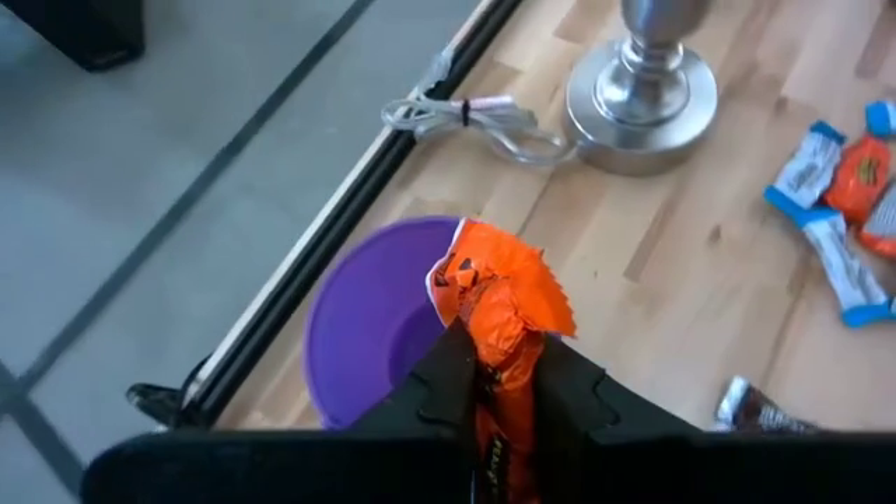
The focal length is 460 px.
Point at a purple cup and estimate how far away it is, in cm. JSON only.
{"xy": [374, 328], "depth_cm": 34.8}
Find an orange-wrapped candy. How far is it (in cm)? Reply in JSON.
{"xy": [493, 286], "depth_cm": 9.4}
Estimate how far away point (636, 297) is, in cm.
36.1
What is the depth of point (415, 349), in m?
0.368
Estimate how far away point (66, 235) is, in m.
1.666
